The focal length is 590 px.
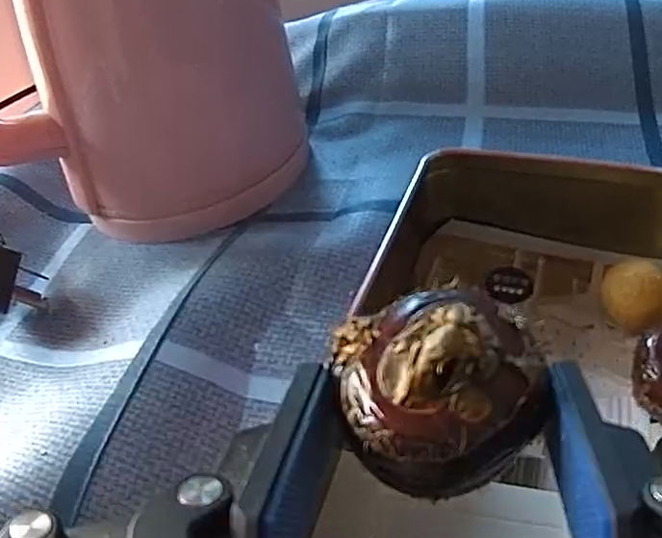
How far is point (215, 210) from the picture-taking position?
11.18 inches

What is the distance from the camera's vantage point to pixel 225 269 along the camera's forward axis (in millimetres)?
242

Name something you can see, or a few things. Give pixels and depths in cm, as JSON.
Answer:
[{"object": "blue plaid tablecloth", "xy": [648, 72], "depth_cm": 30.4}]

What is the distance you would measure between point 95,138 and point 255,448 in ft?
0.701

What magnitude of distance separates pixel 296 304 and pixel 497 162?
0.095 metres

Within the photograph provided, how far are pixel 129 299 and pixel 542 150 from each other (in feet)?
0.732

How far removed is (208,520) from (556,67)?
32.7cm

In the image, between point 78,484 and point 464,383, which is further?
point 78,484

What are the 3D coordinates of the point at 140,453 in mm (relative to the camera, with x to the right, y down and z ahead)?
(-63, 59, 177)

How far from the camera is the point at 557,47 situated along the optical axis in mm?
321

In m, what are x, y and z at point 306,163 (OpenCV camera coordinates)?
(-0.014, -0.058, 0.322)

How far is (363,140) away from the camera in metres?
0.333

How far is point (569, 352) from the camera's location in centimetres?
19.2

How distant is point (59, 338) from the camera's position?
0.244 meters

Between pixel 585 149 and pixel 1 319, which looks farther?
pixel 585 149

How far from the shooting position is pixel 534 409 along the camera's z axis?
0.100m

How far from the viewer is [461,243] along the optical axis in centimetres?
23.5

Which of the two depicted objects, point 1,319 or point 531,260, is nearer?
point 531,260
